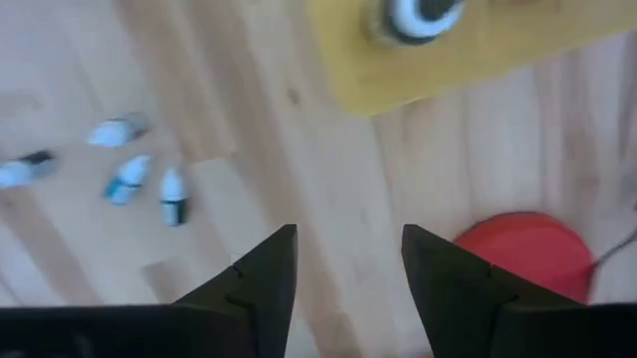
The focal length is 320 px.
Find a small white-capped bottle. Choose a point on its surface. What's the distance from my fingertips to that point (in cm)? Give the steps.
Where the fingertips would meet: pixel (351, 235), depth ≈ 10.9 cm
Small white-capped bottle: pixel (124, 184), depth ≈ 25.2 cm
Ahead = object depth - fingertip depth = 25.2 - 10.9 = 14.3 cm
Right of the fingertips ≈ -16.4 cm
Down from the fingertips ≈ -1.5 cm
Straight-line distance = √(ahead² + right² + down²) = √(14.3² + (-16.4)² + (-1.5)²) = 21.8 cm
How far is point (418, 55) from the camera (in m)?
0.239
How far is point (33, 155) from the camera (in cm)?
25.5
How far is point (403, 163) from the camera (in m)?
0.271
